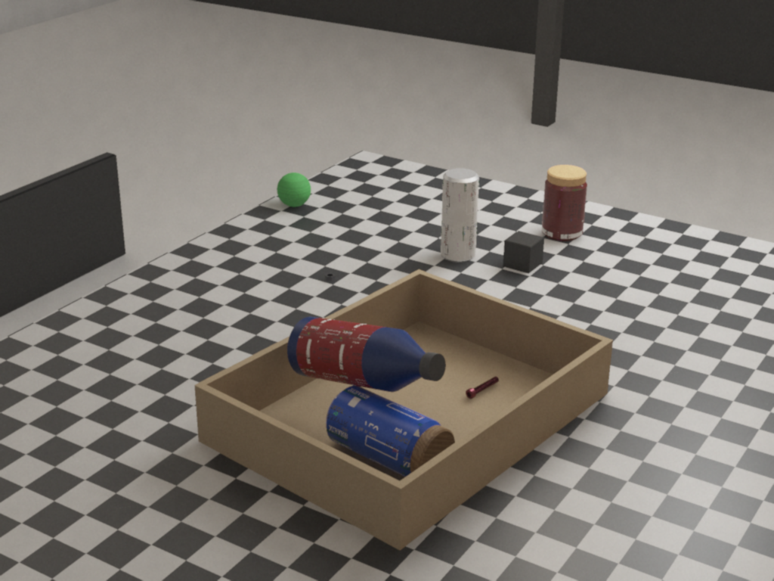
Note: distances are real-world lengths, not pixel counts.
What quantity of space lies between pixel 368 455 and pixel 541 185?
2.577 meters

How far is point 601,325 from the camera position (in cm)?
165.2

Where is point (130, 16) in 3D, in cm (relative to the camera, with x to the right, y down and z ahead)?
(-120.5, -128.7, 570.1)

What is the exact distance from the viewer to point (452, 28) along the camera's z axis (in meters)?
5.315

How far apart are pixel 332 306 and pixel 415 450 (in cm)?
45.2

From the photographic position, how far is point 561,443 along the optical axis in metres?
1.393

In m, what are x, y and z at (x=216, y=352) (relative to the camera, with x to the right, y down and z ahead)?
(-0.222, 0.080, 1.578)

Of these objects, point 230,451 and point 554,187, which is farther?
point 554,187

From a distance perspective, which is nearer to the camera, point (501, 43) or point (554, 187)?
point (554, 187)

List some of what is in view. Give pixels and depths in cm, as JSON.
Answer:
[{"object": "bottle", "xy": [360, 355], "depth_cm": 132.5}, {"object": "cube", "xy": [523, 252], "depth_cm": 178.7}]

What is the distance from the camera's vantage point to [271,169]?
3.908m

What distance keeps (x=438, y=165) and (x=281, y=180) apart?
200.3 cm

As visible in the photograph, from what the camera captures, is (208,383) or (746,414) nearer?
(208,383)

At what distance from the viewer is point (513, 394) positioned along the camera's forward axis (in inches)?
58.42

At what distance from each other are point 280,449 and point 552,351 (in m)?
0.401

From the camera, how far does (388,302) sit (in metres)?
1.586

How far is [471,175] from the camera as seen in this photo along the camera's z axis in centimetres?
178.6

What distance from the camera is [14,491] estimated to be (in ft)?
4.274
